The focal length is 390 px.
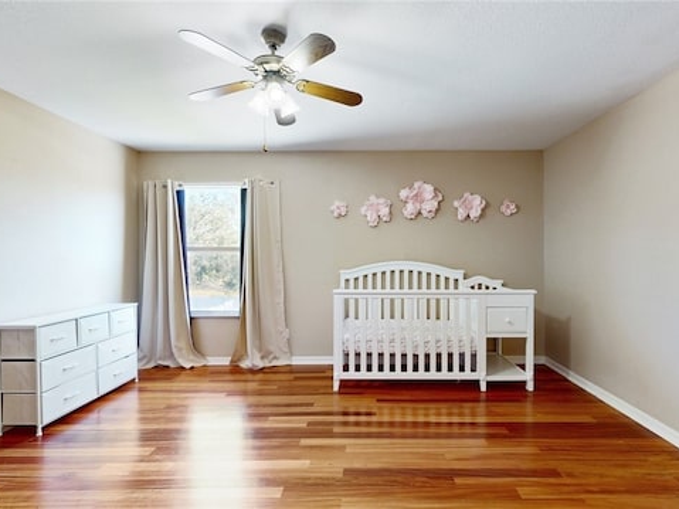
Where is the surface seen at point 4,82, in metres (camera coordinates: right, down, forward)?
(-2.09, -1.08, 2.63)

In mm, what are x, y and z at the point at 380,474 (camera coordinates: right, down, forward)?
(221, 1147, 2040)

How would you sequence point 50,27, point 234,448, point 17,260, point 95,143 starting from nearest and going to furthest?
1. point 50,27
2. point 234,448
3. point 17,260
4. point 95,143

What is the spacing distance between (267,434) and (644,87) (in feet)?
10.8

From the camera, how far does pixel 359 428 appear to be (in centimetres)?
257

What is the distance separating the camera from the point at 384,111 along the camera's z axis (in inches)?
116

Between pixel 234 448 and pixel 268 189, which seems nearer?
pixel 234 448

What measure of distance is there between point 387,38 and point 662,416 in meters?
2.77

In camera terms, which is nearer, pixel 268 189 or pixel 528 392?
pixel 528 392

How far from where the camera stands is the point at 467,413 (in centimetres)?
278

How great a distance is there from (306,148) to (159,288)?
2082 millimetres

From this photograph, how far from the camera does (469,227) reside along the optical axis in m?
4.05

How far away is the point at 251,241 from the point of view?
4.14m

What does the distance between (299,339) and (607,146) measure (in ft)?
10.8

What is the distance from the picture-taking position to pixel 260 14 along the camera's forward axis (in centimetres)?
180

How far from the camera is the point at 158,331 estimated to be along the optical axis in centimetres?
419

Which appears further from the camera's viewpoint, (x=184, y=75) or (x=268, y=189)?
(x=268, y=189)

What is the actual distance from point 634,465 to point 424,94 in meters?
2.52

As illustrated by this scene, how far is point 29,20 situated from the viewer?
75.3 inches

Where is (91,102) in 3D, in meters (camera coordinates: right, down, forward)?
(-1.75, -1.08, 2.93)

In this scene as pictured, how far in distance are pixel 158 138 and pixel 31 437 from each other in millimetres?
2515

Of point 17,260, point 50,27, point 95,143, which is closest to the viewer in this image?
point 50,27

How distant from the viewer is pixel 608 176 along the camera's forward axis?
2850 mm
